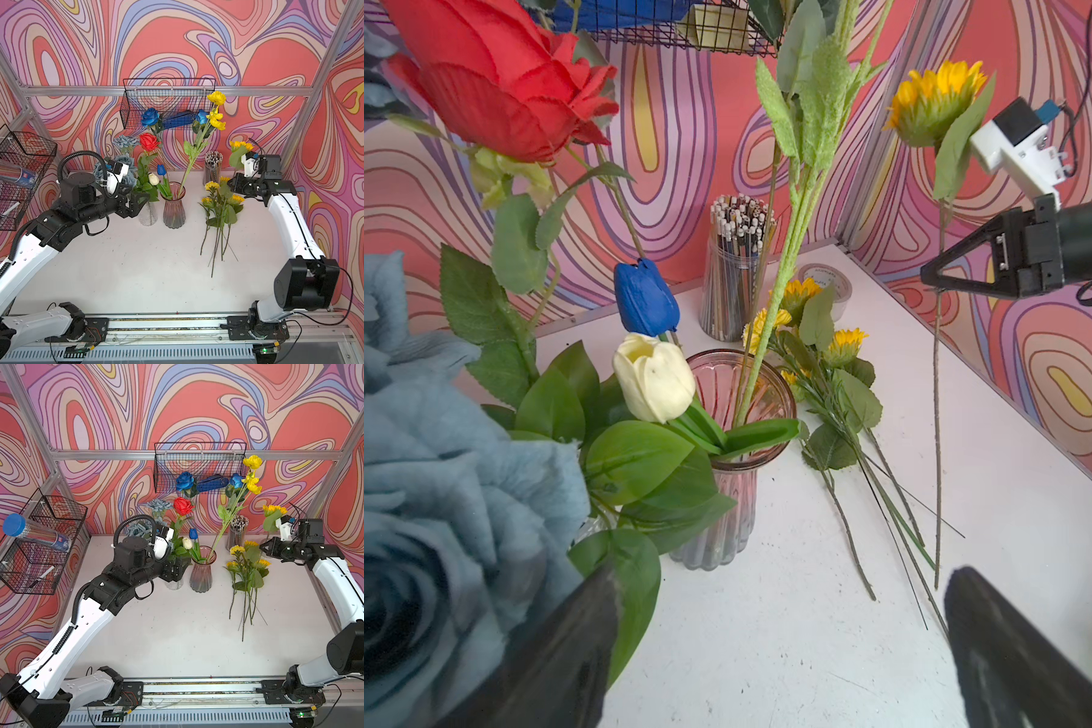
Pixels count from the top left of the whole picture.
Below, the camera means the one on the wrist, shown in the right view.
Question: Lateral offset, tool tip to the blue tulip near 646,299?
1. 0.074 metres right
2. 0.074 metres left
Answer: 2. 0.074 metres left

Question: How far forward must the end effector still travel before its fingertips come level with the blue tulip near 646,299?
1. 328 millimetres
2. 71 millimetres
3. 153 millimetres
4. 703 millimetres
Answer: 3. 153 millimetres

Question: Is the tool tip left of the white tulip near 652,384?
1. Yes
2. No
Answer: 2. No

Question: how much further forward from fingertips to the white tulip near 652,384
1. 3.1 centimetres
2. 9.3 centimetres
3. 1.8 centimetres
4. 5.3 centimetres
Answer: 2. 9.3 centimetres

